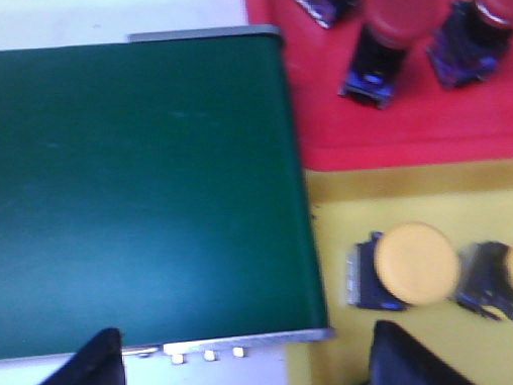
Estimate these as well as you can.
<question>The yellow button at 415,259 — depth? (Unit: m) Just the number.</question>
<answer>0.228</answer>
<question>For my lab report, what is the width of the yellow button at 415,259? (Unit: m) Just the number.</question>
<answer>0.036</answer>
<question>How far does the yellow tray lie from the point of view of this shot? (Unit: m) Just the number.</question>
<answer>0.317</answer>
